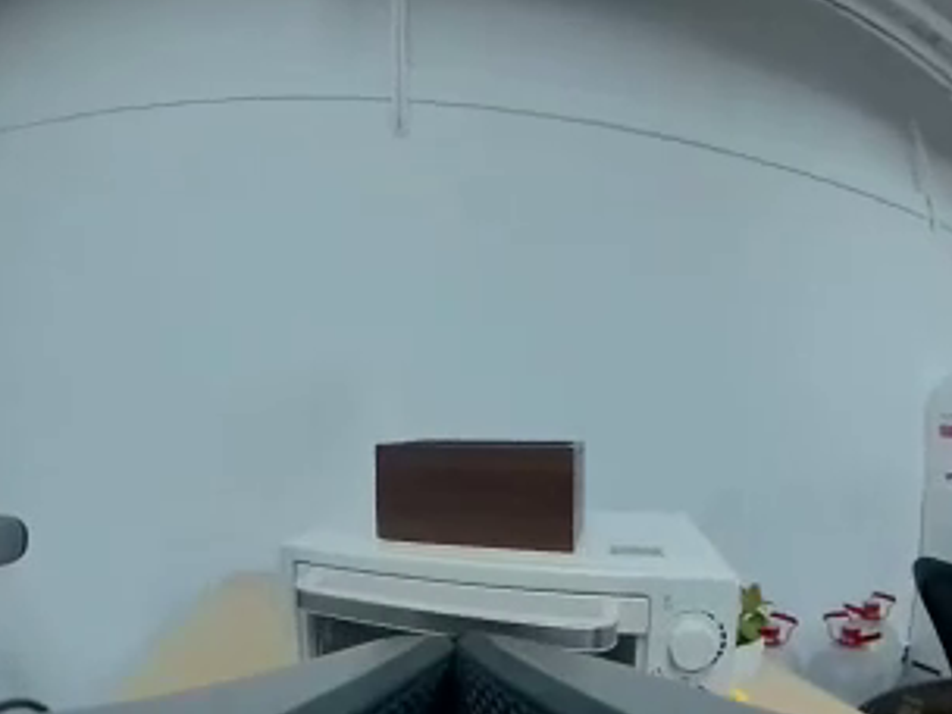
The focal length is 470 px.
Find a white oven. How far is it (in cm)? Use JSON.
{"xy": [643, 596], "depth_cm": 34.9}
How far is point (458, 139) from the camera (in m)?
1.340
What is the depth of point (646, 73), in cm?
145.9
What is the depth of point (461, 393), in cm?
130.3
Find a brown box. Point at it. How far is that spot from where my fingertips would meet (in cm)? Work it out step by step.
Where the fingertips would meet: pixel (431, 635), depth ≈ 10.7 cm
Brown box: pixel (477, 496), depth ≈ 43.8 cm
Forward = object depth - fingertip depth = 43.8 - 10.7 = 33.1 cm
Right of the fingertips ≈ 2.3 cm
Down from the fingertips ≈ 2.6 cm
Distance = sqrt(forward^2 + right^2 + down^2) = sqrt(33.1^2 + 2.3^2 + 2.6^2) = 33.3 cm
